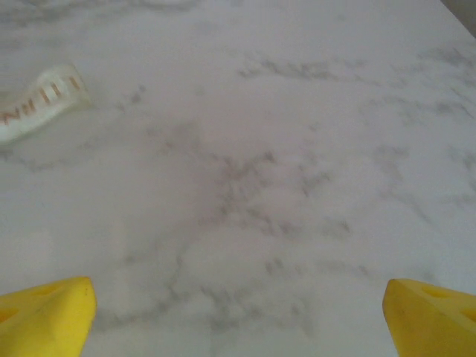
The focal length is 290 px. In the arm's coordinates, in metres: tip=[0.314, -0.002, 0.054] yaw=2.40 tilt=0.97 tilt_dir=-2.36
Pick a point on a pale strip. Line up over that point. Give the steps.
Pale strip: pixel (41, 100)
Spot straight below the gripper: (233, 310)
Error right in the image ≈ -0.110 m
Error up in the image ≈ 0.104 m
Image right, in the arm's axes = (cos(yaw), sin(yaw)) = (cos(2.40), sin(2.40)) = (-0.737, 0.675)
Image up, in the arm's axes = (-sin(yaw), cos(yaw)) = (-0.675, -0.737)
Move = error right × image right + error up × image up = -0.110 × (-0.737, 0.675) + 0.104 × (-0.675, -0.737) = (0.011, -0.151) m
Goal = tip + move = (0.314, -0.002) + (0.011, -0.151) = (0.325, -0.153) m
Distance to move = √(0.011² + (-0.151)²) = 0.151 m
Lined up before the move (within 0.02 m)? 0.151 ≥ 0.02, so no
